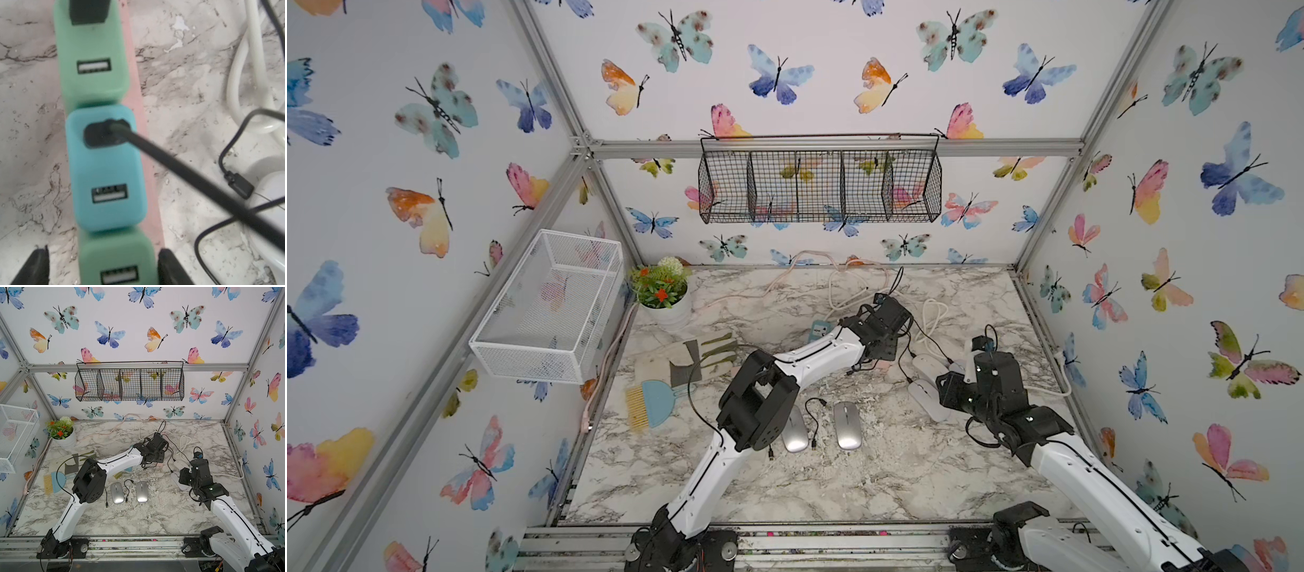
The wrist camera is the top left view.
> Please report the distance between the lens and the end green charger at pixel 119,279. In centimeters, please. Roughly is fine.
approx. 8 cm
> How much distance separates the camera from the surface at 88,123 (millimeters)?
approx. 81 mm
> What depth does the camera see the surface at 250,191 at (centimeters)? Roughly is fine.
approx. 18 cm
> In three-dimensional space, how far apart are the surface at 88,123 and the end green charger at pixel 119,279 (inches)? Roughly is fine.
approx. 2 in
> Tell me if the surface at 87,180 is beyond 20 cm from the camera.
no
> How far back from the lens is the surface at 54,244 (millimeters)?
approx. 143 mm
